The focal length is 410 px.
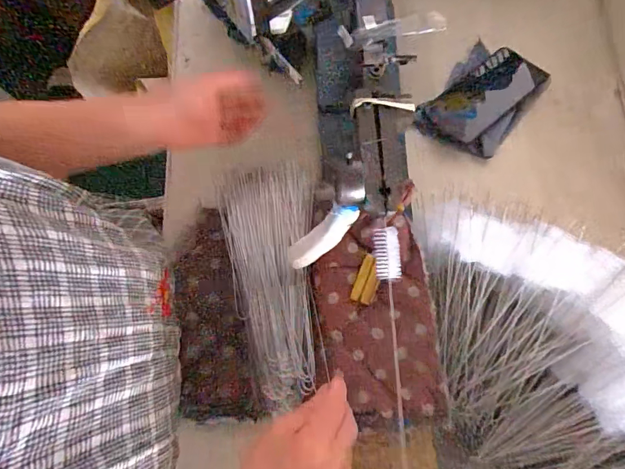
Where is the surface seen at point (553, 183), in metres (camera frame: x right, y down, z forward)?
(0.351, -0.074, 0.597)

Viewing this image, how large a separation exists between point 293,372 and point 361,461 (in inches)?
4.14

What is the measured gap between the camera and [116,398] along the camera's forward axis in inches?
10.89

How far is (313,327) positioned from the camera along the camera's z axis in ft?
1.414

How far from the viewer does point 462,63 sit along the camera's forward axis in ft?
1.839

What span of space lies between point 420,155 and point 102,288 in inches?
16.49

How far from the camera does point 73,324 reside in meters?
0.258

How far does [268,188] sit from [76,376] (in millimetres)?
305

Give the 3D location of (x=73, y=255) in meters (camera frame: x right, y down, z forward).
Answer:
(-0.159, 0.014, 0.271)

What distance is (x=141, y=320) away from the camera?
310 millimetres

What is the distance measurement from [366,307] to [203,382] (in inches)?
7.53

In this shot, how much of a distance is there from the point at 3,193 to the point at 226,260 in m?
0.246

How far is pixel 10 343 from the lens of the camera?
0.717ft

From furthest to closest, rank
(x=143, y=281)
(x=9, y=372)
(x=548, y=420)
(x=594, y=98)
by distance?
1. (x=594, y=98)
2. (x=548, y=420)
3. (x=143, y=281)
4. (x=9, y=372)

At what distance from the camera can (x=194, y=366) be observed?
0.438 m

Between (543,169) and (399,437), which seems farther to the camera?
(543,169)

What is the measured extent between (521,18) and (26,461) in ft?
2.449

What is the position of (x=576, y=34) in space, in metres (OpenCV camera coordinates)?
(0.376, -0.285, 0.581)

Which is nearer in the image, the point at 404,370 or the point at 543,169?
the point at 404,370

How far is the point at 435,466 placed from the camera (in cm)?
40.4

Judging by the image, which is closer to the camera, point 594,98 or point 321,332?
point 321,332

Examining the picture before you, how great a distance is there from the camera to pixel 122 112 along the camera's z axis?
0.402 meters

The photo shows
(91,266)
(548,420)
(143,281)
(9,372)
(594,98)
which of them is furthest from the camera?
(594,98)
